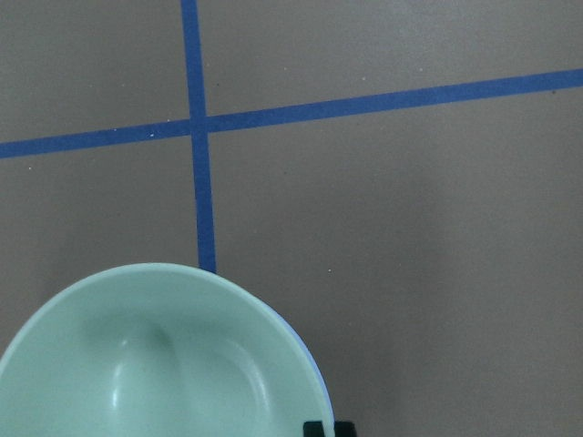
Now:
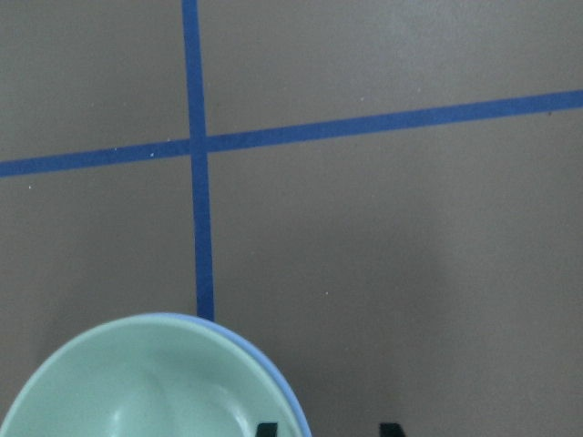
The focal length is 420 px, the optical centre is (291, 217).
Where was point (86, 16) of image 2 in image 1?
out of view
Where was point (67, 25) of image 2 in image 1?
out of view
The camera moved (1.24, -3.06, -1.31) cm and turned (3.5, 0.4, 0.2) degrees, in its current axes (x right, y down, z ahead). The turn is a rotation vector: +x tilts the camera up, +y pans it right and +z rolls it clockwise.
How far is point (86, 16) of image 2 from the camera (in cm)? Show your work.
In image 1: out of view, so can't triangulate
Depth ≈ 28.9 cm
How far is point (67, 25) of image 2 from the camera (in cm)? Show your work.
In image 1: out of view, so can't triangulate
Depth ≈ 28.9 cm
